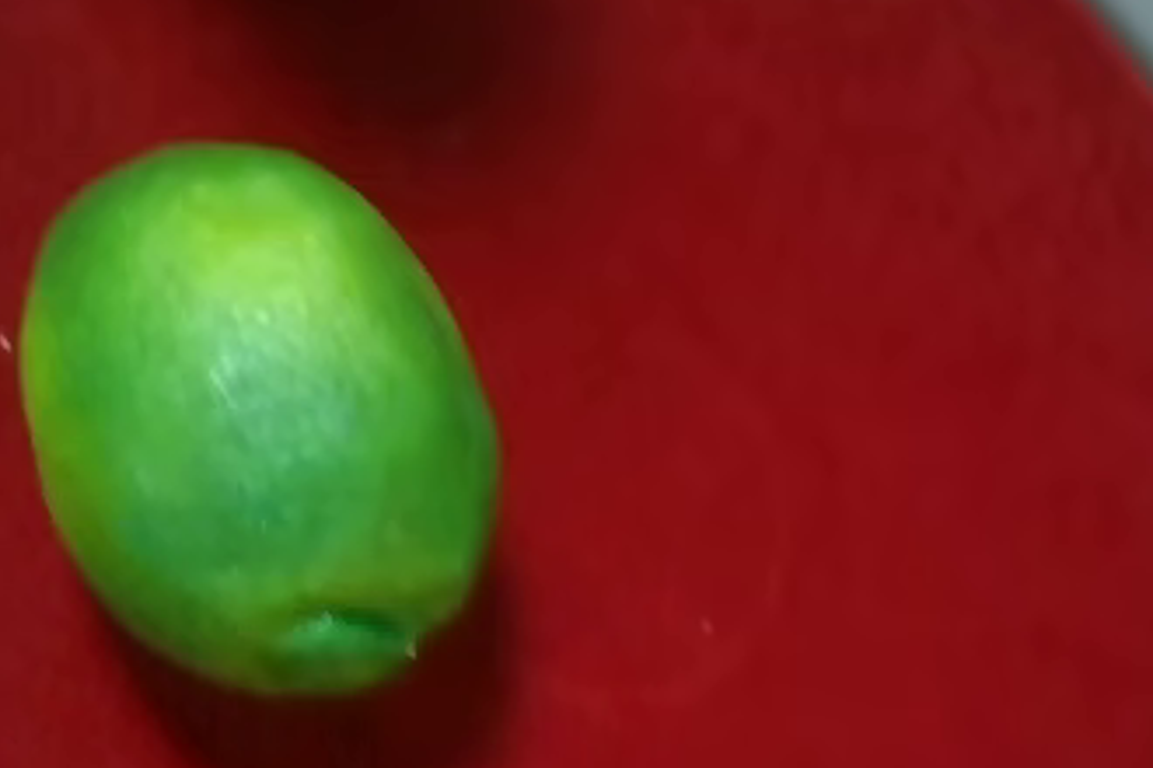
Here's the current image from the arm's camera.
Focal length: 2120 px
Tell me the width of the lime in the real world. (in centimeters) approx. 6.1 cm
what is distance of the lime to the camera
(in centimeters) approx. 27.9 cm
